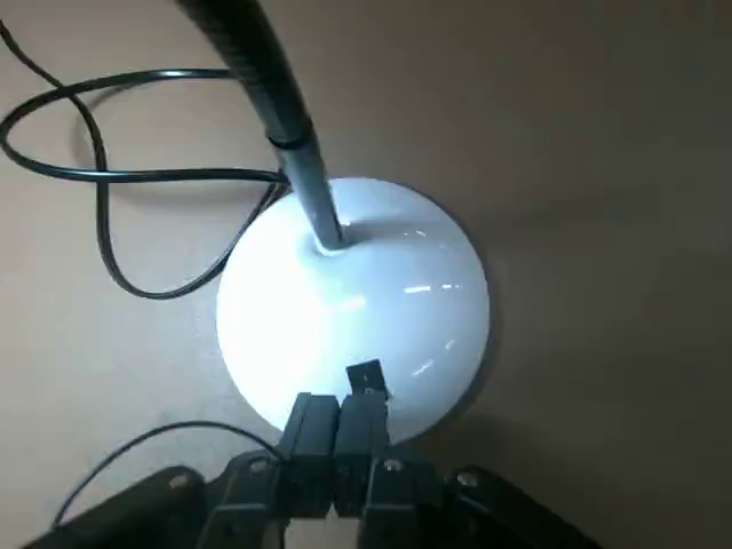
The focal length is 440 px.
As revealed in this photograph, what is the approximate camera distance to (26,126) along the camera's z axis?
25.8 cm

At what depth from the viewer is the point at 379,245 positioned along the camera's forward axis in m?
0.221

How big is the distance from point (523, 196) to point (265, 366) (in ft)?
0.536

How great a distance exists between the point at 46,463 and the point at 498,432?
0.234 m

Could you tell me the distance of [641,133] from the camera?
244 mm

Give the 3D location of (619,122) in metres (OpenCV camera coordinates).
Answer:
(0.140, -0.088, 0.245)

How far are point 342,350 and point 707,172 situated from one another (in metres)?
0.220

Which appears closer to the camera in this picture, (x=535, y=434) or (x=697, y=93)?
(x=535, y=434)

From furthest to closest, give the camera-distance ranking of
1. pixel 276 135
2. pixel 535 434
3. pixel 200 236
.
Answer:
pixel 200 236 → pixel 535 434 → pixel 276 135

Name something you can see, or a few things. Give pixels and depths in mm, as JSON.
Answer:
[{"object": "switch", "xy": [367, 375], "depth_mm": 198}]

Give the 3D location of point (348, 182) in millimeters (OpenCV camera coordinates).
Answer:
(-11, -51, 235)

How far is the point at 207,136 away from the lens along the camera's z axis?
0.253 metres

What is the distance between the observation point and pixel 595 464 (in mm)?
218

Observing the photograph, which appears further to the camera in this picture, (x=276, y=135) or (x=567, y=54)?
(x=567, y=54)

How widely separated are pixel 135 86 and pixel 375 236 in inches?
6.82

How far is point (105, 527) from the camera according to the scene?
0.268 feet

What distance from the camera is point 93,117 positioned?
0.844 feet

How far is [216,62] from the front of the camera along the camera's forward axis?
0.260 m
